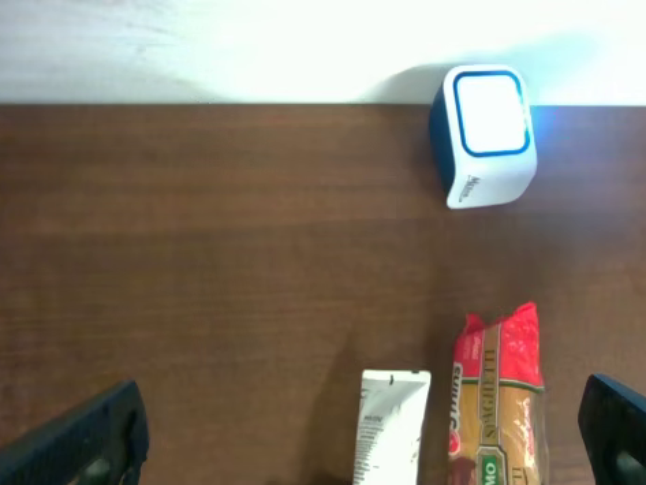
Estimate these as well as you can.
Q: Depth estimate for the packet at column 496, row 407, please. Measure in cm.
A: roughly 35 cm
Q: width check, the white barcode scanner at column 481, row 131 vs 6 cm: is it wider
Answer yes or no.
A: yes
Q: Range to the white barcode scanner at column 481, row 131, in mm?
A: roughly 441 mm
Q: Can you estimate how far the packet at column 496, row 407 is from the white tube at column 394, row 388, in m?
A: roughly 0.08 m
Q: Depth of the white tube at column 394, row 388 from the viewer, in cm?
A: roughly 34 cm
